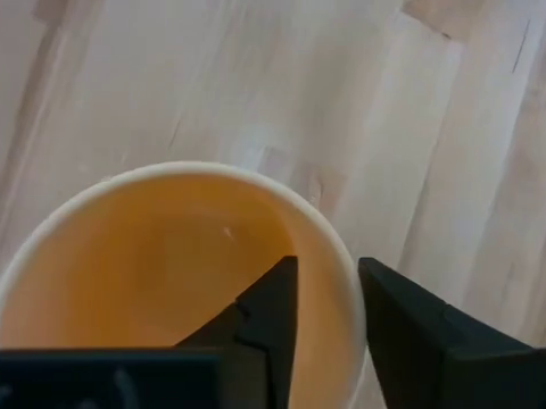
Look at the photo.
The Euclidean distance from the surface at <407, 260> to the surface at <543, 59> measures 6.9 in.
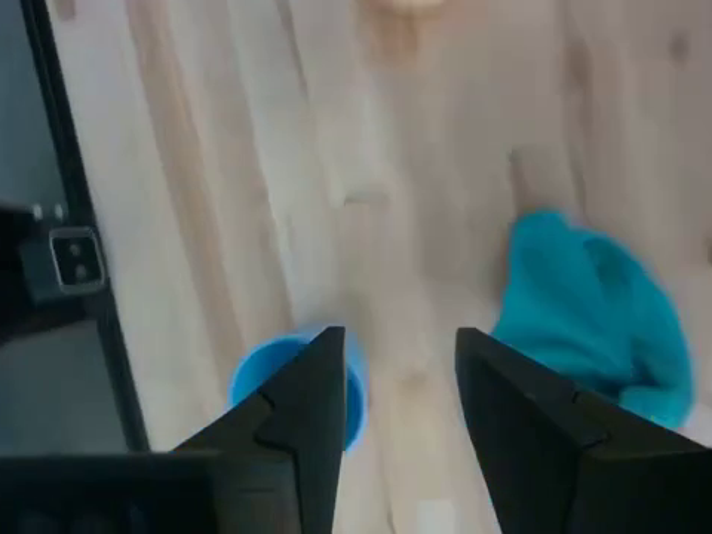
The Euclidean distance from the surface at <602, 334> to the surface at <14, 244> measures 15.2 in.
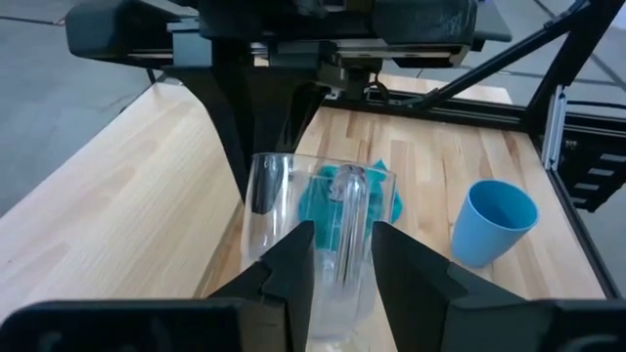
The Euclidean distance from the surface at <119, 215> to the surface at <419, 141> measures 20.4 in.
